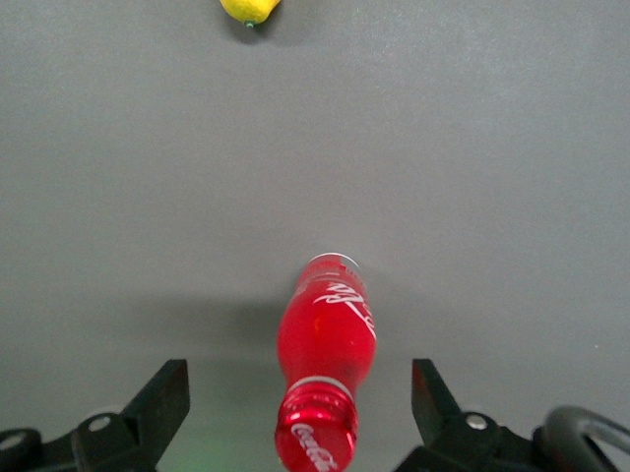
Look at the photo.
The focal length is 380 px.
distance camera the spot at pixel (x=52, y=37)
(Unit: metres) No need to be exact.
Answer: Approximately 0.28 m
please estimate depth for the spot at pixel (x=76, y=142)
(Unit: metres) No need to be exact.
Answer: Approximately 0.29 m
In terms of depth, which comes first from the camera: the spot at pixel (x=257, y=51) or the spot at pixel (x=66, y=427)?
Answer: The spot at pixel (x=257, y=51)
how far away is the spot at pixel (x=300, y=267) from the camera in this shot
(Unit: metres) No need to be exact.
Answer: Approximately 0.30 m
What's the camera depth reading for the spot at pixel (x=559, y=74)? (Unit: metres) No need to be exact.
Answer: Approximately 0.28 m
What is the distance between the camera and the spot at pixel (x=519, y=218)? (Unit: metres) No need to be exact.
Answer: Approximately 0.29 m
